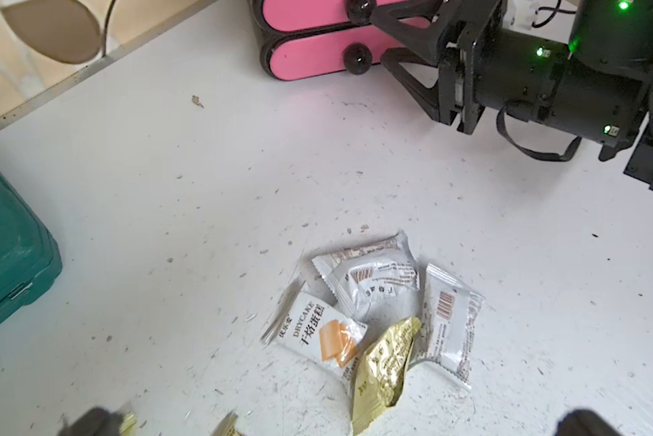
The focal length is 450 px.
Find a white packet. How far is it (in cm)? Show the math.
Location: (450, 307)
Edges: (422, 322), (474, 330)
Apparent size = √((474 − 422)² + (330 − 322)²) = 53 px
Physical size ≈ 4.1 cm
Depth = focal length × physical size ÷ apparent size = 450 × 4.1 ÷ 53 = 34.8 cm
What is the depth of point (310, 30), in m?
0.448
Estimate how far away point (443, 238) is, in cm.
41.2
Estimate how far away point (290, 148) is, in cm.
45.4
